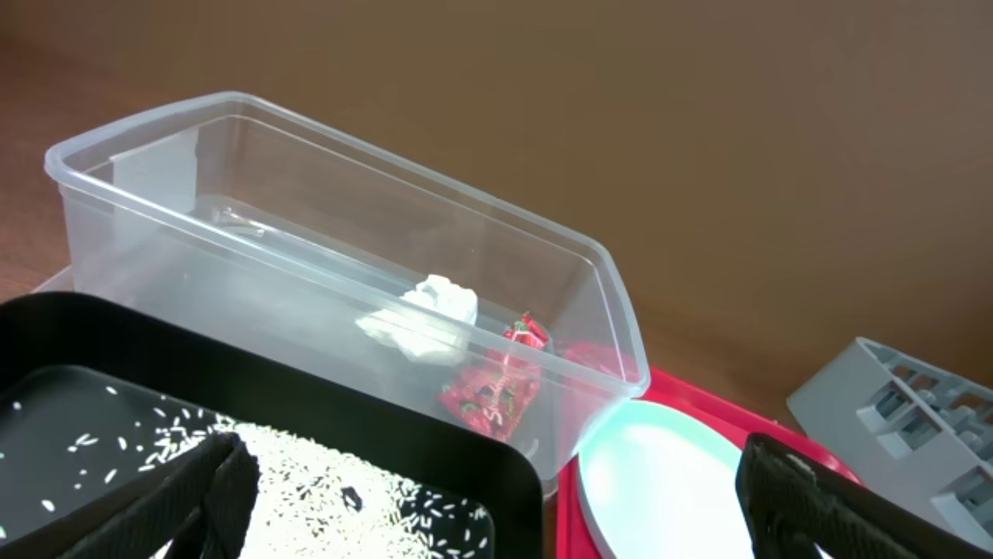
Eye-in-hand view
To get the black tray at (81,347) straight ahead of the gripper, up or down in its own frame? Down
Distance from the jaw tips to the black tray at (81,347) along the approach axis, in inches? Approx. 5.6 in
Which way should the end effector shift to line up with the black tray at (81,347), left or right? Left
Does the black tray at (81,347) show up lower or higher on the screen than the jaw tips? Higher
